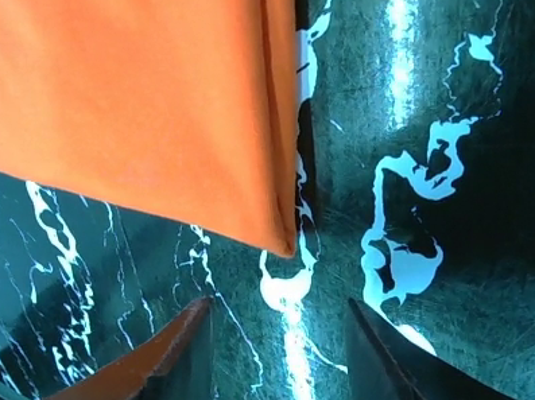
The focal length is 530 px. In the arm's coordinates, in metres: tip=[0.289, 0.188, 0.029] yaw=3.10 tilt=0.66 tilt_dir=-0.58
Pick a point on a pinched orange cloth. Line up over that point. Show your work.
Pinched orange cloth: at (97, 20)
Where the gripper would land: (317, 273)
Error right in the picture ≈ -0.062 m
Error up in the picture ≈ 0.071 m
Picture right, in the arm's axes = (cos(yaw), sin(yaw)) = (cos(3.10), sin(3.10)) = (-0.999, 0.042)
Picture up, in the arm's axes = (-sin(yaw), cos(yaw)) = (-0.042, -0.999)
Move = error right · picture right + error up · picture up = -0.062 · (-0.999, 0.042) + 0.071 · (-0.042, -0.999) = (0.059, -0.074) m
Target = tip + move = (0.289, 0.188) + (0.059, -0.074) = (0.348, 0.114) m
Distance to move = √(0.059² + (-0.074)²) = 0.095 m
Lined up already (within 0.02 m)? 0.095 ≥ 0.02, so no
